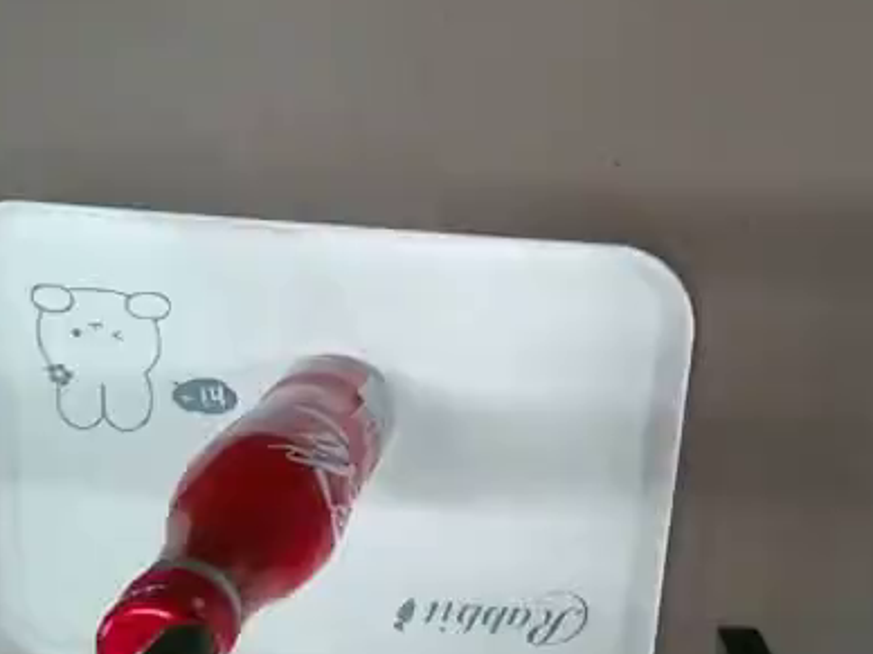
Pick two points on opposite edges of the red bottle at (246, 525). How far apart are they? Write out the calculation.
Physical size ≈ 4.7 cm
Edge pixels: (179, 487), (320, 566)
Size in the image = √((320 - 179)² + (566 - 487)²) = 162 px
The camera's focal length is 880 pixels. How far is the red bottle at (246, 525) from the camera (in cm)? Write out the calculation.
Distance = focal length · physical size / size in the image = 880 · 4.7 / 162 = 25.5 cm
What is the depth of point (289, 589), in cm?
25.0
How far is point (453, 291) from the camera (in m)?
0.361
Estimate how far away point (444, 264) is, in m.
0.358
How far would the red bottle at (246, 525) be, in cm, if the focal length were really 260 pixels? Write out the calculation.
Distance = focal length · physical size / size in the image = 260 · 4.7 / 162 = 7.5 cm
